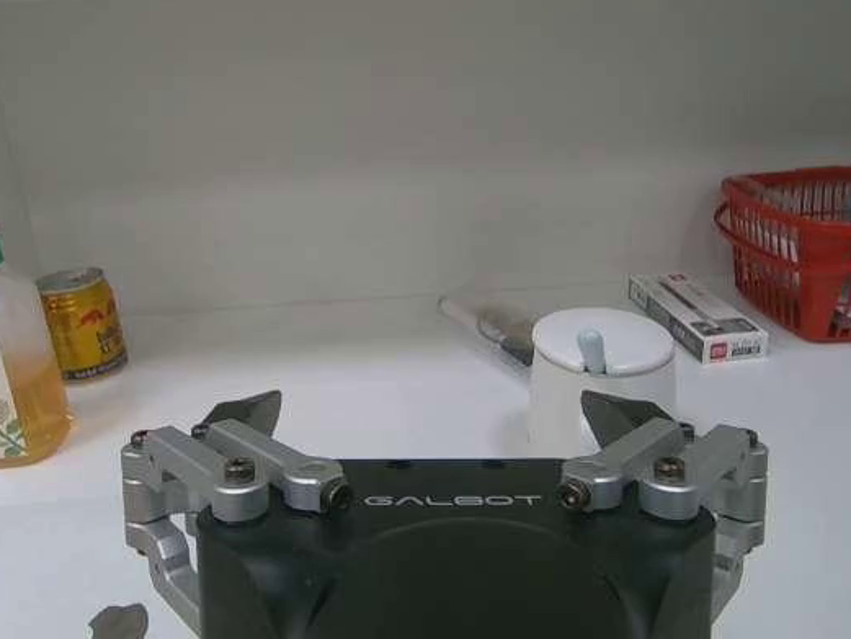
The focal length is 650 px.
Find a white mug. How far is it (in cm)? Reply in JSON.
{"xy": [601, 378], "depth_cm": 36.4}
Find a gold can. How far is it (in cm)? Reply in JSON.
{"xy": [80, 322], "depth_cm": 55.5}
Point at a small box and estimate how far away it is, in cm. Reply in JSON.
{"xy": [695, 317], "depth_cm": 56.9}
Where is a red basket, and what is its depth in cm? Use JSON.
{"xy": [830, 249], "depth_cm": 51.5}
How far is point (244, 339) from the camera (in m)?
0.643
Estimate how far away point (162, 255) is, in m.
0.695
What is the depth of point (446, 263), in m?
0.704
